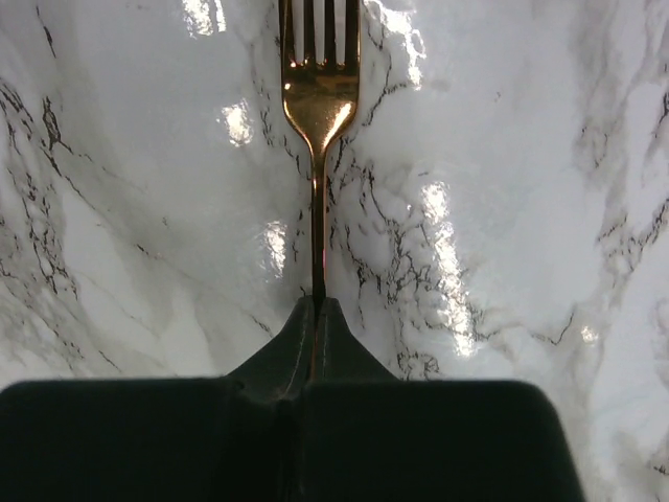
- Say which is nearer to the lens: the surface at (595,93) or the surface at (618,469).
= surface at (595,93)
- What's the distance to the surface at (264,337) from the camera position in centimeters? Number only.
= 15.9
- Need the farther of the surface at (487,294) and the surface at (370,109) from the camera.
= surface at (487,294)
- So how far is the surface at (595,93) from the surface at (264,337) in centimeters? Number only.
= 13.8
